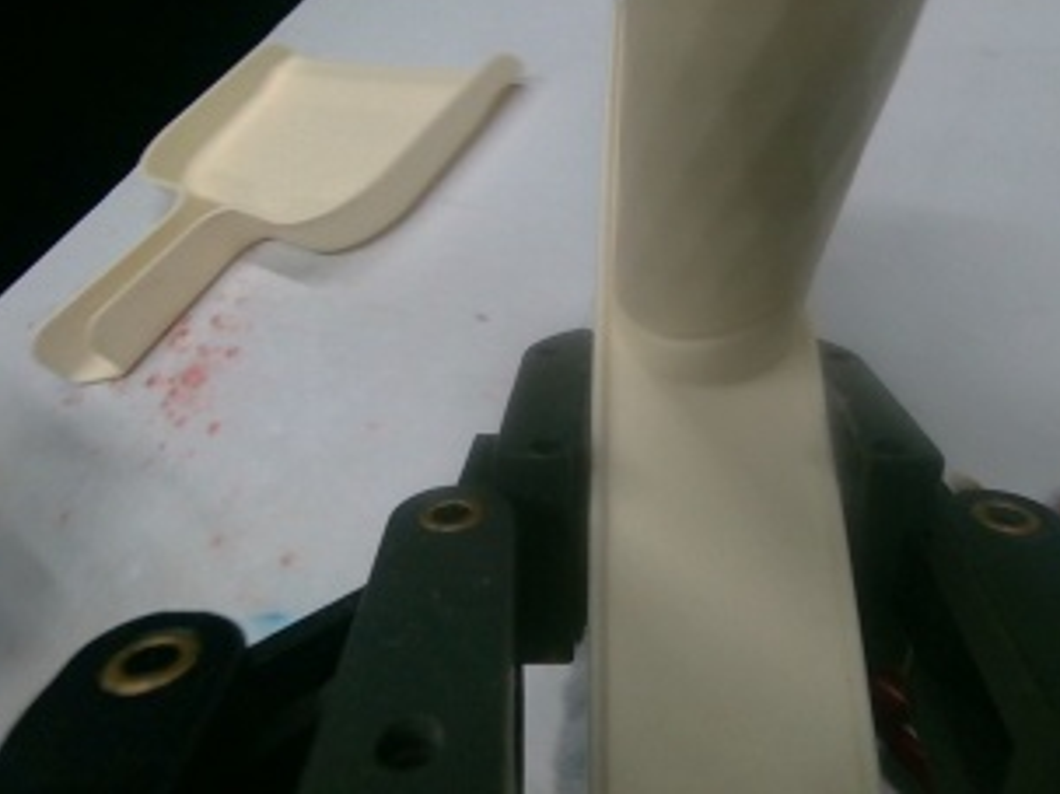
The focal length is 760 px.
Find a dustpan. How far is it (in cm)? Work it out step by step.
Pixel: (281, 183)
Edge pixels: (57, 371), (404, 67)
Apparent size = sqrt((404 - 57)^2 + (371 - 67)^2) = 461 px
Physical size: about 18.3 cm
Distance = focal length * physical size / apparent size = 760 * 18.3 / 461 = 30.2 cm
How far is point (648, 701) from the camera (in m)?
0.071
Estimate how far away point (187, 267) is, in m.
0.283
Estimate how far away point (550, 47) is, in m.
0.301
